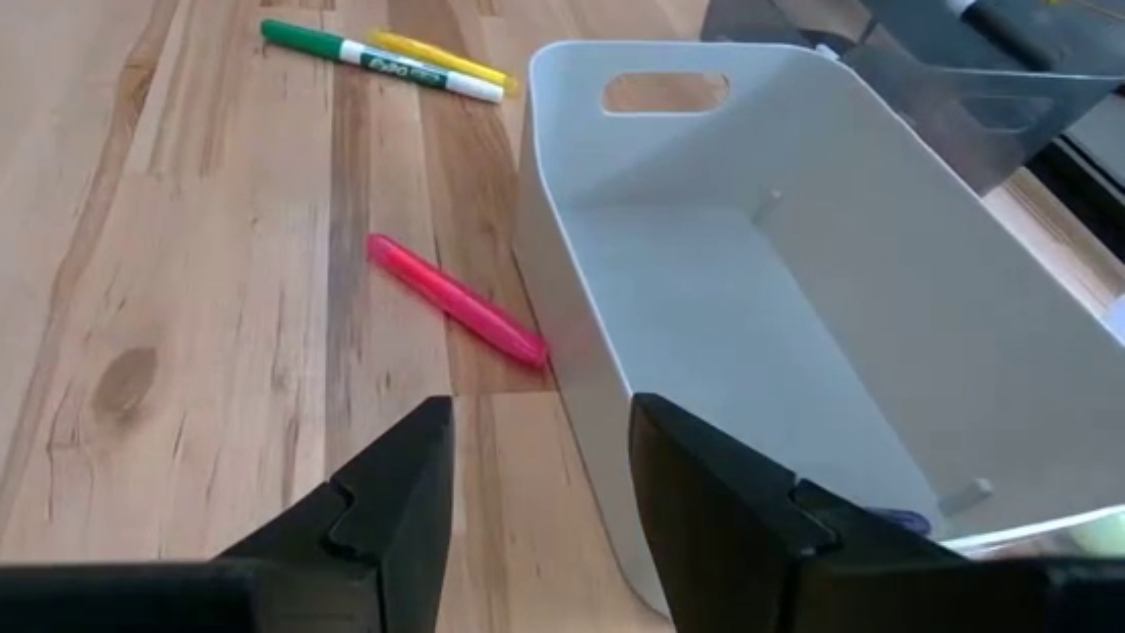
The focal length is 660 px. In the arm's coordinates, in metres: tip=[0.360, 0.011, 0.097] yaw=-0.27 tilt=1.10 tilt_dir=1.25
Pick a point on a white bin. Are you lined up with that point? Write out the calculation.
White bin: pixel (780, 290)
Going straight down, the gripper lands at: (487, 623)
Offset right in the image ≈ 0.130 m
Offset up in the image ≈ 0.142 m
Image right, in the arm's axes = (cos(yaw), sin(yaw)) = (cos(-0.27), sin(-0.27)) = (0.964, -0.267)
Image up, in the arm's axes = (-sin(yaw), cos(yaw)) = (0.267, 0.964)
Move = offset right × image right + offset up × image up = 0.130 × (0.964, -0.267) + 0.142 × (0.267, 0.964) = (0.163, 0.102) m
Goal = tip + move = (0.360, 0.011) + (0.163, 0.102) = (0.523, 0.113) m
Distance to move = √(0.163² + 0.102²) = 0.192 m
Lined up (within 0.02 m)? 0.192 ≥ 0.02, so no
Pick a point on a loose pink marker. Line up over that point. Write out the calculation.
Loose pink marker: pixel (456, 298)
Going straight down, the gripper lands at: (487, 623)
Offset right in the image ≈ -0.014 m
Offset up in the image ≈ 0.113 m
Image right, in the arm's axes = (cos(yaw), sin(yaw)) = (cos(-0.27), sin(-0.27)) = (0.964, -0.267)
Image up, in the arm's axes = (-sin(yaw), cos(yaw)) = (0.267, 0.964)
Move = offset right × image right + offset up × image up = -0.014 × (0.964, -0.267) + 0.113 × (0.267, 0.964) = (0.017, 0.113) m
Goal = tip + move = (0.360, 0.011) + (0.017, 0.113) = (0.377, 0.124) m
Distance to move = √(0.017² + 0.113²) = 0.114 m
Lined up to begin with (within 0.02 m)? 0.114 ≥ 0.02, so no
